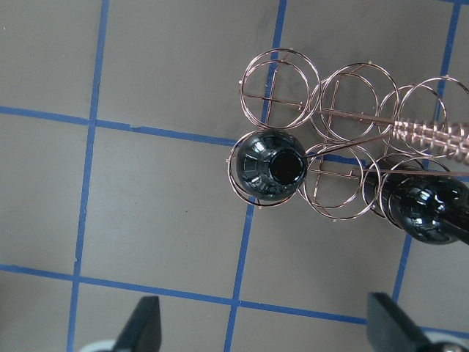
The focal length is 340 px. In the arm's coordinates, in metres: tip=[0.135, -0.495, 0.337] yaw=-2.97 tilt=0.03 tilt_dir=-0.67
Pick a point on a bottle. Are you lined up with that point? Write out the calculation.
Bottle: pixel (271, 160)
Where the gripper would land: (250, 201)
Offset right in the picture ≈ 0.012 m
Offset up in the picture ≈ 0.064 m
Picture right, in the arm's axes = (cos(yaw), sin(yaw)) = (cos(-2.97), sin(-2.97)) = (-0.985, -0.171)
Picture up, in the arm's axes = (-sin(yaw), cos(yaw)) = (0.171, -0.985)
Move = offset right · picture right + offset up · picture up = 0.012 · (-0.985, -0.171) + 0.064 · (0.171, -0.985) = (-0.001, -0.065) m
Target = tip + move = (0.135, -0.495) + (-0.001, -0.065) = (0.134, -0.560) m
Distance to move = √((-0.001)² + (-0.065)²) = 0.065 m
Lined up (within 0.02 m)? 0.065 ≥ 0.02, so no
